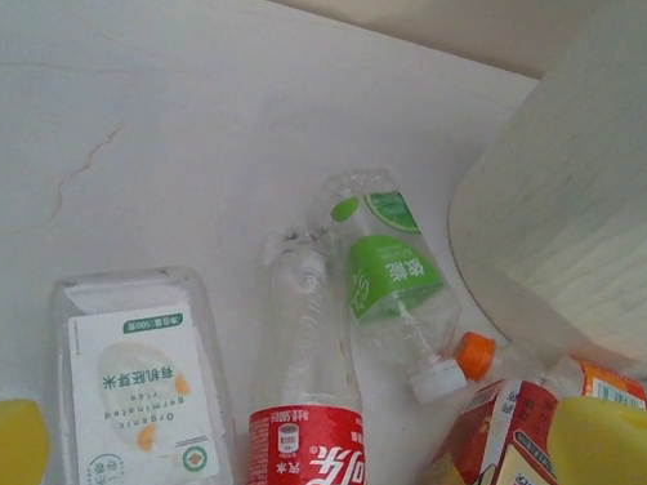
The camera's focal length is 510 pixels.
what's the forward distance to the green-labelled bottle at x=392, y=276 from the fingertips along the approach axis
(in centimeters) Just the number.
20.5
How much should the hand move in the plane normal to the approach direction to point right at the red-labelled bottle at x=308, y=444? (in centimeters)
0.7 to the right / 12.7 down
In which lateral direction, left or right, does the green-labelled bottle at x=392, y=276 sit relative to the gripper?
right
tcp to the red-labelled bottle at x=308, y=444 along the approach axis, how far
(in centimeters) Just the number.
10.9
